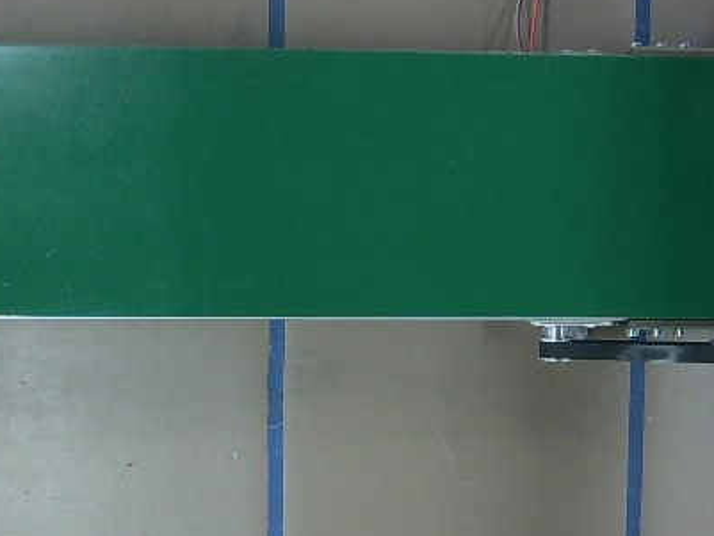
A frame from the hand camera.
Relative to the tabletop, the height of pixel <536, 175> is 7.1 cm.
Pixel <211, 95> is 7.0 cm above the tabletop.
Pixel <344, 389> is 0.0 cm above the tabletop.
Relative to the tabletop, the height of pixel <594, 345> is 5.6 cm.
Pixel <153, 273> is 7.1 cm above the tabletop.
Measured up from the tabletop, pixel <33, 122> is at 6.9 cm.
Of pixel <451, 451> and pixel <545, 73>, pixel <451, 451> is lower.
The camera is 53.7 cm above the tabletop.
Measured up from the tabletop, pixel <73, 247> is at 7.0 cm.
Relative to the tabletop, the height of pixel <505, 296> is 7.3 cm.
